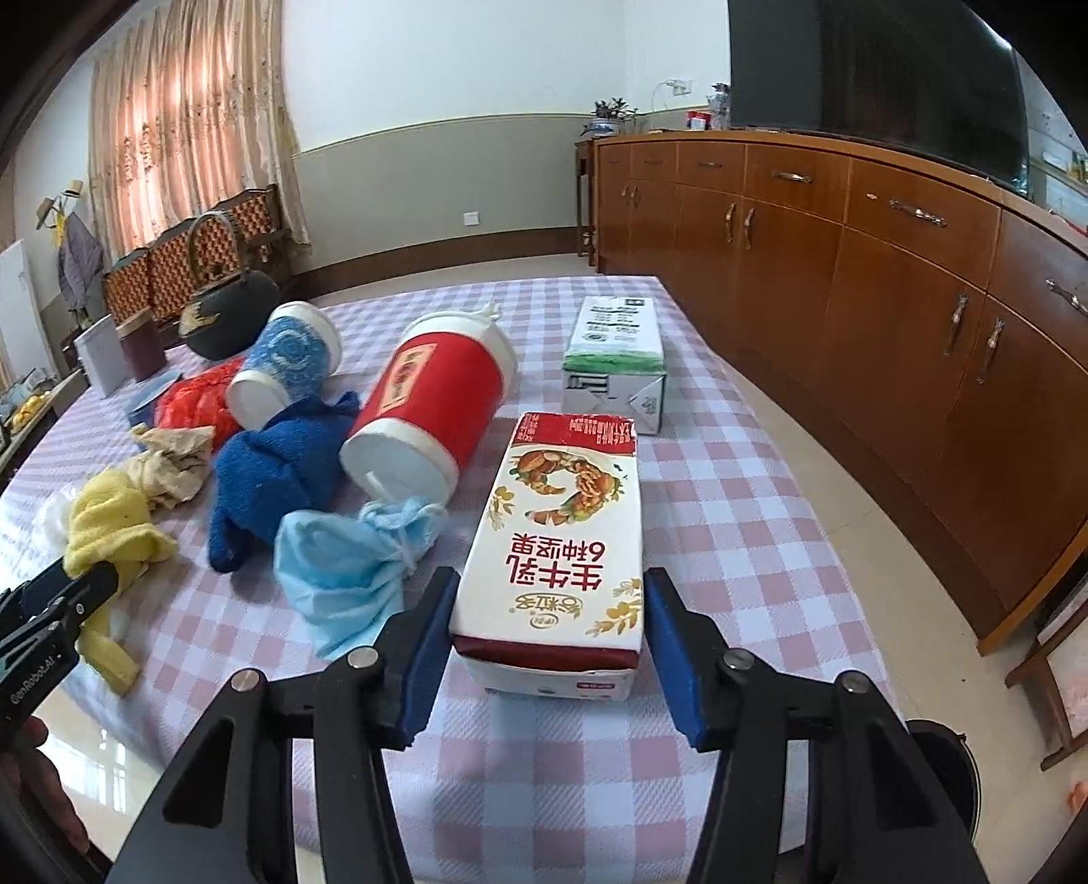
Ranking the green-and-white carton at <616, 347> and the light blue mask at <347, 565> by depth, the farther comes out as the green-and-white carton.
The scene depth at the red-and-white milk carton at <565, 531> is 12.1 cm.
The picture puts the tipped red cup at <429, 409> at a depth of 15.9 cm.
The direct distance between the light blue mask at <347, 565> and the red-and-white milk carton at <565, 531> works out to 7.2 cm.
A straight line from the green-and-white carton at <616, 347> to the tipped red cup at <429, 409> would be 10.7 cm long.
